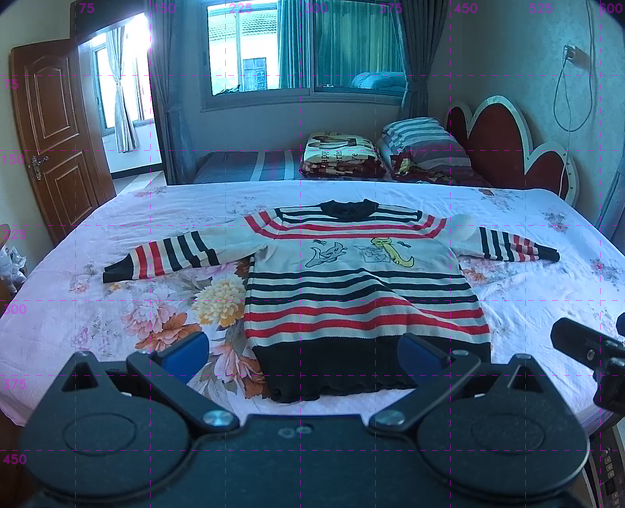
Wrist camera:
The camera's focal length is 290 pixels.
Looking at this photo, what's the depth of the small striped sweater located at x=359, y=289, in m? about 0.49 m
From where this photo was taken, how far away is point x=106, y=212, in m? about 0.75 m
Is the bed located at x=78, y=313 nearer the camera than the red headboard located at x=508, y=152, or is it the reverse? the bed
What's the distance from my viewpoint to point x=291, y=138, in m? about 2.09 m
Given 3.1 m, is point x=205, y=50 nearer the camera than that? yep
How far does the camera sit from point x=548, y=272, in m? about 0.53 m
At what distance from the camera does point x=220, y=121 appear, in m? about 1.96 m
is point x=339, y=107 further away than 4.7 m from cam nope
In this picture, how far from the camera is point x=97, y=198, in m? about 2.03 m
